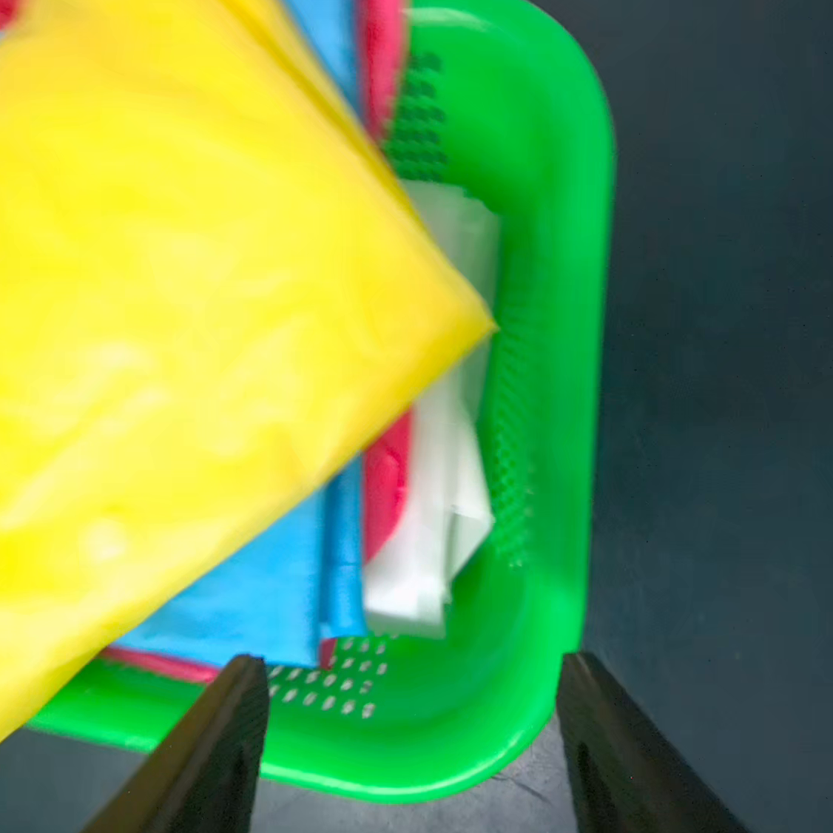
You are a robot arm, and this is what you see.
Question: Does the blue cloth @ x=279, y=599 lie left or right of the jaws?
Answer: From what I can see, left.

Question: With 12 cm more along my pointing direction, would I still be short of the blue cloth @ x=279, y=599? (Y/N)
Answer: N

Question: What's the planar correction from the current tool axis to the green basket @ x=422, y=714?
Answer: Move the gripper 0.4 cm right and 6.7 cm down.

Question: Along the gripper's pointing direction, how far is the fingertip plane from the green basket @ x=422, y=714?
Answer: Looks like 4.2 cm.

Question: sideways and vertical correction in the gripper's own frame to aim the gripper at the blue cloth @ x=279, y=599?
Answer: The sideways and vertical offset from the gripper's axis to the blue cloth @ x=279, y=599 is 4.2 cm left and 3.5 cm down.

